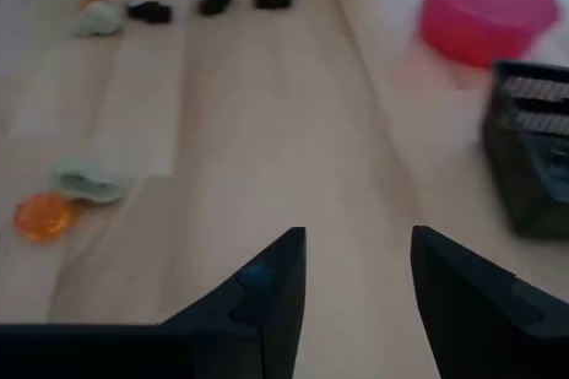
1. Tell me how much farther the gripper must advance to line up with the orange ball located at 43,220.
~73 mm.
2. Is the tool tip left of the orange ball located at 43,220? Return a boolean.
False
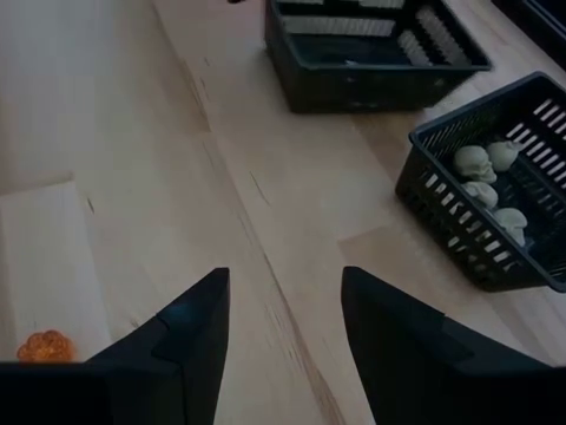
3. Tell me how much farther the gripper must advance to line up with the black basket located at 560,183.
~182 mm.
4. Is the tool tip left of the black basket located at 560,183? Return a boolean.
True
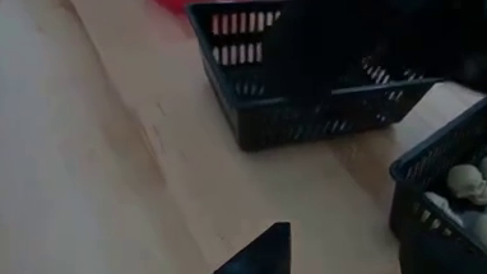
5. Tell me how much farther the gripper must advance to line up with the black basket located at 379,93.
~168 mm.
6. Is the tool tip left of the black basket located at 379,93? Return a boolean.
True
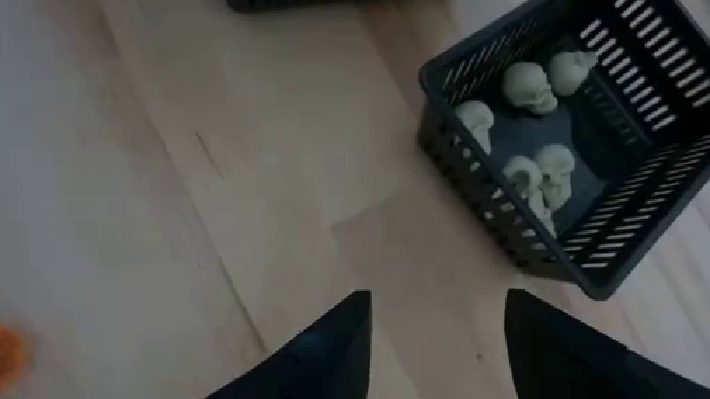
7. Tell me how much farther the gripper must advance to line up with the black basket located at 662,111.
~167 mm.
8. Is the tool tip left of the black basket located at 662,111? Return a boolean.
True
